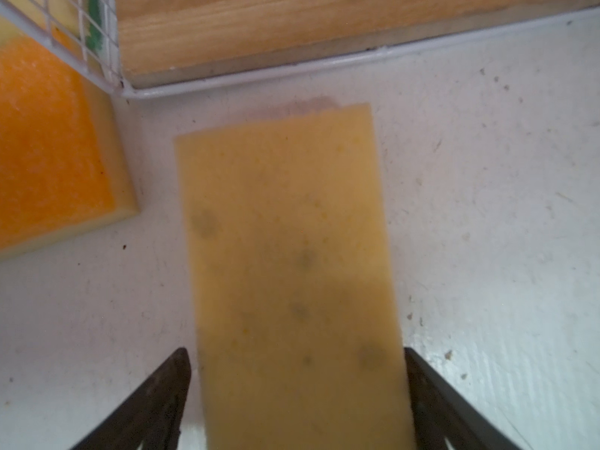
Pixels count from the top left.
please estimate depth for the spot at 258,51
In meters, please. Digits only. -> 0.096
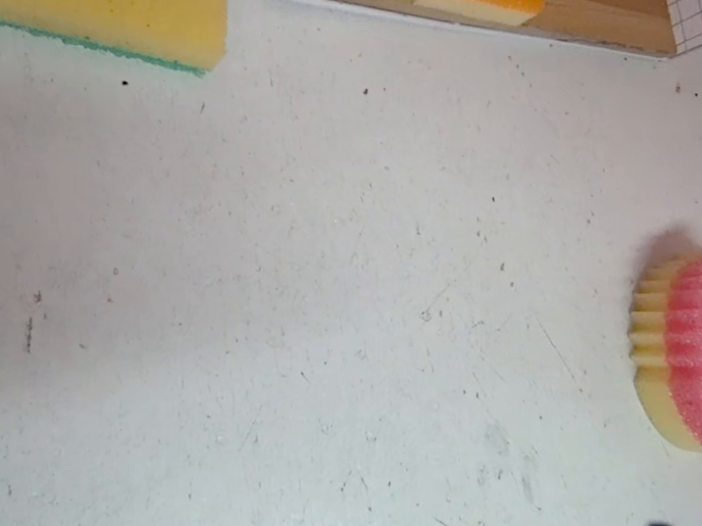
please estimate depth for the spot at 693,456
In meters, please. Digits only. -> 0.398
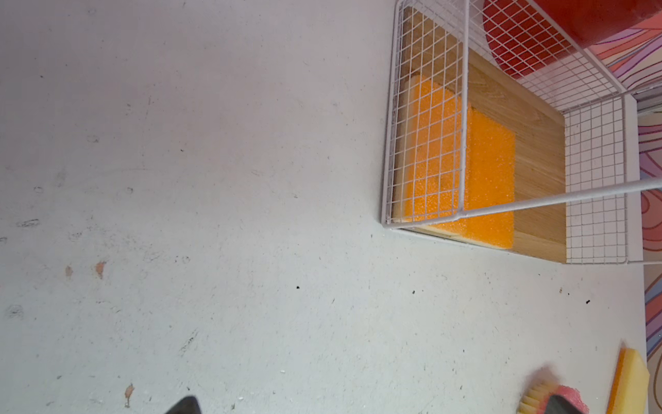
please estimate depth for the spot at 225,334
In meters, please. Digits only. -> 0.219
